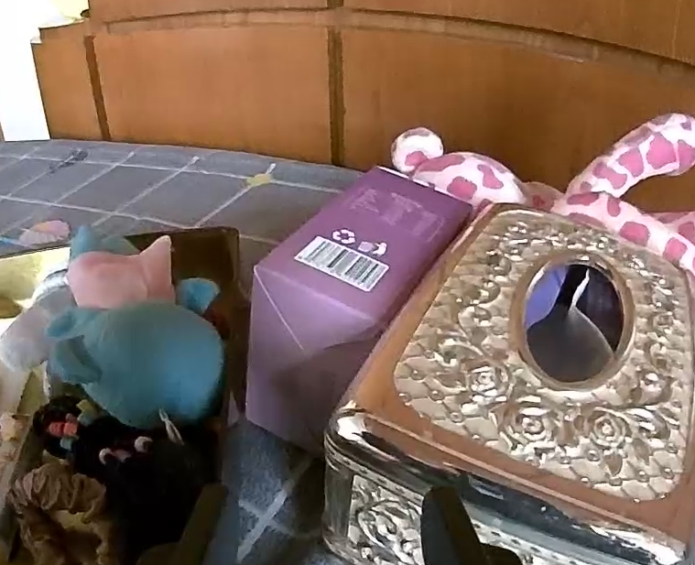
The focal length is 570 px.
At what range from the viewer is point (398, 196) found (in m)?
0.282

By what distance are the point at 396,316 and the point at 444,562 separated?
5.05 inches

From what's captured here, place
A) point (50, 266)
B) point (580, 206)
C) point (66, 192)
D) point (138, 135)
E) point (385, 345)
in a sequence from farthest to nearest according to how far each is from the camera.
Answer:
point (138, 135), point (66, 192), point (50, 266), point (580, 206), point (385, 345)

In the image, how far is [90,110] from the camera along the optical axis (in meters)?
0.761

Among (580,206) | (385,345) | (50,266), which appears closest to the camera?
(385,345)

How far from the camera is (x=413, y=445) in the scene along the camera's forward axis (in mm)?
151

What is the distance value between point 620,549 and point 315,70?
540 mm

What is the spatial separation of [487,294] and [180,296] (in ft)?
0.520

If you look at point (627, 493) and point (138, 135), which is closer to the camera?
point (627, 493)

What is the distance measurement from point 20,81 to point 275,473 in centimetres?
187.7

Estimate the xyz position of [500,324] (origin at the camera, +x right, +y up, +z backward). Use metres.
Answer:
(0.052, -0.014, -0.185)

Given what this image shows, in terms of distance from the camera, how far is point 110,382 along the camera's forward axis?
22.1cm

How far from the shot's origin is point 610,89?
43.6 centimetres

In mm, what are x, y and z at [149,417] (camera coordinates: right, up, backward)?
(-84, -56, -225)

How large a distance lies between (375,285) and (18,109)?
6.379 feet

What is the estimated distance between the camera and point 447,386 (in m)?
0.164

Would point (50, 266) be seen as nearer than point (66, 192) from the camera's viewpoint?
Yes

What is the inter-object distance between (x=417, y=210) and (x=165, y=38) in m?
0.516

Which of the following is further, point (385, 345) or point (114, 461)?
point (114, 461)

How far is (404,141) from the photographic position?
1.123 ft

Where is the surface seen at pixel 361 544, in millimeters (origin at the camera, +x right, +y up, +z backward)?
(5, -92, -183)

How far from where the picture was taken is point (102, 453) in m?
0.224

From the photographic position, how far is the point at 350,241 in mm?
244
